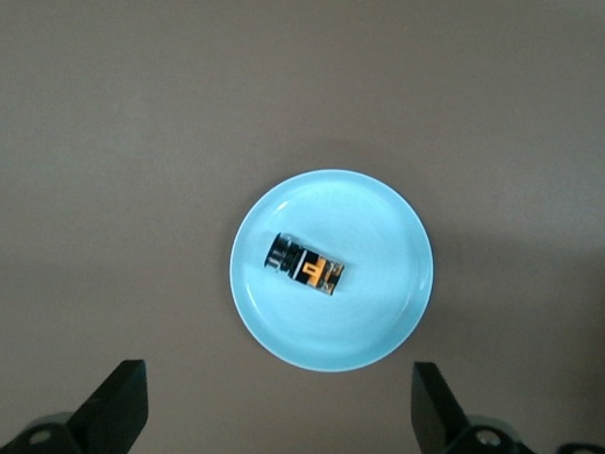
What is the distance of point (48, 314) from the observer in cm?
43.6

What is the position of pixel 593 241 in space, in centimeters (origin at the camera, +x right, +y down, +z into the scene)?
(28.3, 1.4, 43.2)

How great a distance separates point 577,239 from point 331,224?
0.240 meters

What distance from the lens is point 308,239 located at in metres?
0.428

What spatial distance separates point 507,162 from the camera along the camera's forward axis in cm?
42.7

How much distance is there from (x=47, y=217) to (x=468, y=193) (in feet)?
1.321

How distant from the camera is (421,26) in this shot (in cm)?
41.8

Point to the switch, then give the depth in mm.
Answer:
(306, 264), 397 mm

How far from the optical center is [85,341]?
438 mm

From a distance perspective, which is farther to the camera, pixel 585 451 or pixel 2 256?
pixel 2 256

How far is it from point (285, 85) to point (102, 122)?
0.577 feet

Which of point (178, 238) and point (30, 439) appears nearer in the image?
point (30, 439)

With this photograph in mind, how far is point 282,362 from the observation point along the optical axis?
44.0cm

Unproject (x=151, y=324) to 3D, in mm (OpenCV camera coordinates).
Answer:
(-145, 93, 437)

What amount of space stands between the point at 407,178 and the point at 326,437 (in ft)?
0.865

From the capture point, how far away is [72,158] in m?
0.426

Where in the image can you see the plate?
(385, 309)

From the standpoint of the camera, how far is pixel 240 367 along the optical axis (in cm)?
44.0
